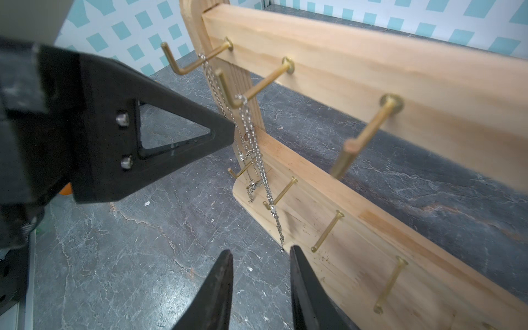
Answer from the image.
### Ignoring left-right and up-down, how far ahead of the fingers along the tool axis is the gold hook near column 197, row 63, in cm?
3.7 cm

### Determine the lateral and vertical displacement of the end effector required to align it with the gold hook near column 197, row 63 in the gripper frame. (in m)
left: 0.031 m; up: 0.087 m

